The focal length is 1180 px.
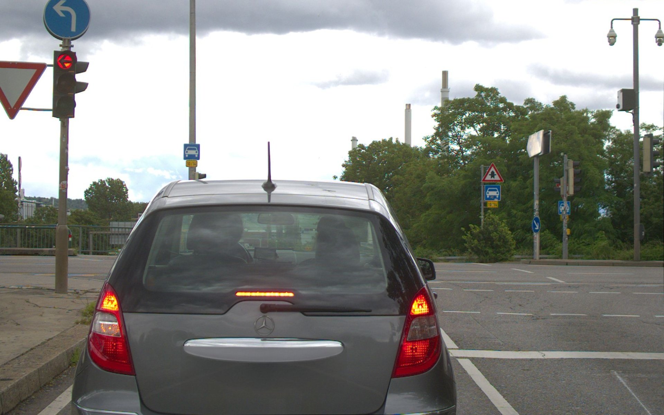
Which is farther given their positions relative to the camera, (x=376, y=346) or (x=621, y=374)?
(x=621, y=374)

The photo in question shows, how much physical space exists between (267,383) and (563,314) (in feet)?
37.1

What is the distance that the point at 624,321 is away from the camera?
15188 mm

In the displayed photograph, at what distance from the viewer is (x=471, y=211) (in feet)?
212

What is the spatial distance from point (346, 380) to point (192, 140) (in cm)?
3877

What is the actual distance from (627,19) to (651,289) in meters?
10.9

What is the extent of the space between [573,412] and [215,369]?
4.15 metres

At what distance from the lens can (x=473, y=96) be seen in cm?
7386

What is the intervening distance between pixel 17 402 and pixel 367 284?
11.7 ft

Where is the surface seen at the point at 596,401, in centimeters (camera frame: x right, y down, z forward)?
(200, 147, 886)

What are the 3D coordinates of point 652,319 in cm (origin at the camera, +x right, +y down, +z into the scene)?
(419, 150, 1539)

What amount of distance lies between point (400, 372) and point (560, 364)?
616 cm

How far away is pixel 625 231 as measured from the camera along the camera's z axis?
53081mm

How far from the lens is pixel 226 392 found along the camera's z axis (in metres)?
5.21

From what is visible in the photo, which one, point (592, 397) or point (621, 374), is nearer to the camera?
point (592, 397)

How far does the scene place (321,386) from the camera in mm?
5038

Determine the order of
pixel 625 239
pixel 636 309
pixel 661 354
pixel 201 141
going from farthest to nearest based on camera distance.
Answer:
pixel 625 239, pixel 201 141, pixel 636 309, pixel 661 354

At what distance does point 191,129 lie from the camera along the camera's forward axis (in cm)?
4341

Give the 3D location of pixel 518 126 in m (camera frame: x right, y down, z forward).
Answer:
(11.34, -4.59, 71.07)

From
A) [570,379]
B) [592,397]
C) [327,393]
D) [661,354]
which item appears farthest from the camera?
[661,354]

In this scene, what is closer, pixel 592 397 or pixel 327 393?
pixel 327 393

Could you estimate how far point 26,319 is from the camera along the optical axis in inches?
484

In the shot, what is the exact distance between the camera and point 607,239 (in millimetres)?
52157
